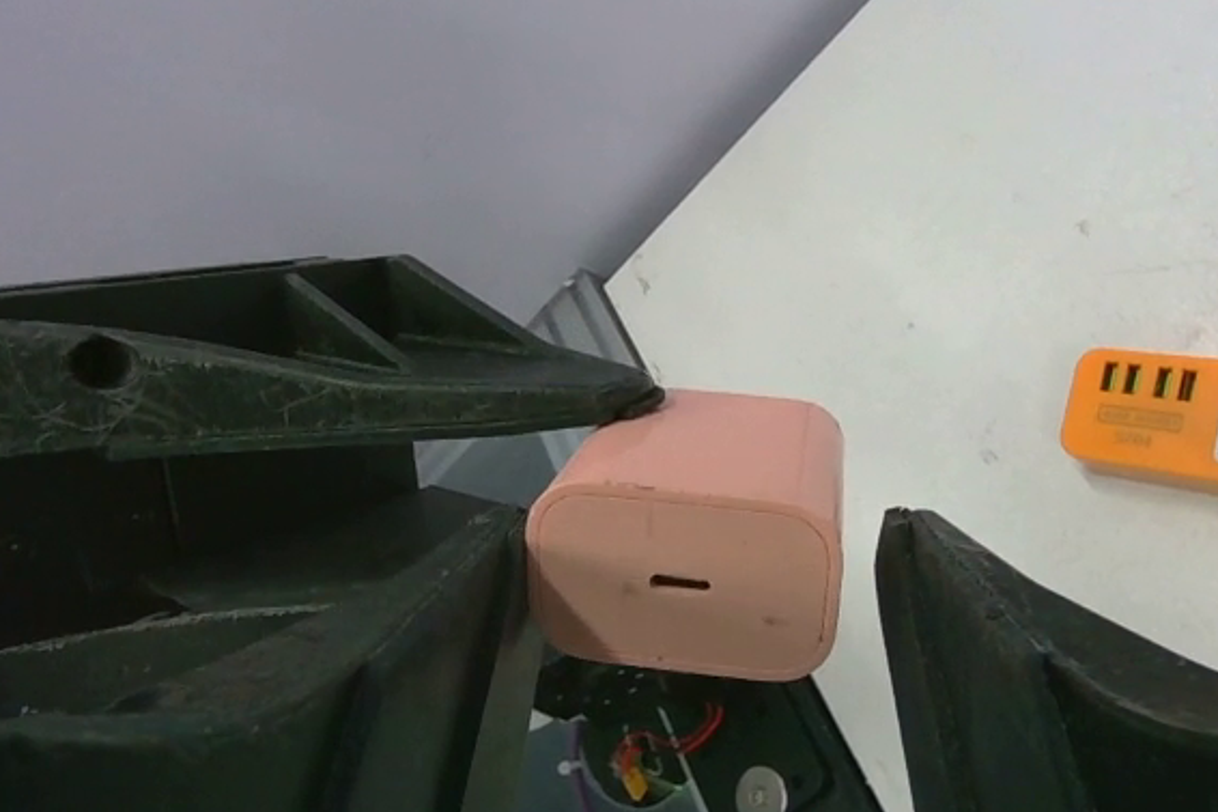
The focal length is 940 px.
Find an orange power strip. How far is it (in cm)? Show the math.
Position in the image: (1165, 408)
Opposite edges: (1173, 483), (1189, 357)
Apparent span = √((1189 − 1173)² + (483 − 357)²) = 127 px
Physical span ≈ 5.1 cm
Depth = focal length × physical span ÷ apparent span = 940 × 5.1 ÷ 127 = 37.7 cm
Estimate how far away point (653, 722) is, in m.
0.51
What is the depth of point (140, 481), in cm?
16.3
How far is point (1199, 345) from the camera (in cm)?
40.4
